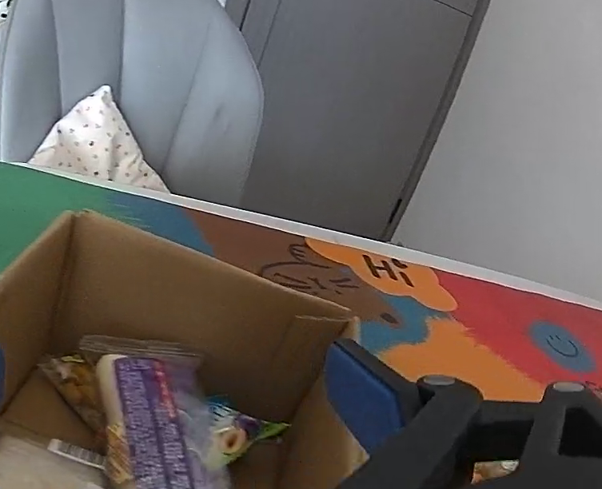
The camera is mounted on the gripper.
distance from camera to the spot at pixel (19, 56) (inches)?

27.1 in

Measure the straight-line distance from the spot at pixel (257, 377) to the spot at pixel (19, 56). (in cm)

60.1 cm

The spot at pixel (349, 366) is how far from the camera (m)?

0.134 m

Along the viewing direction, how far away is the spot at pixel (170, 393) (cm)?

25.9 cm

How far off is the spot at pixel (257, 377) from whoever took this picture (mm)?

310 mm

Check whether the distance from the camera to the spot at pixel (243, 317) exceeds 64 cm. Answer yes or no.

no

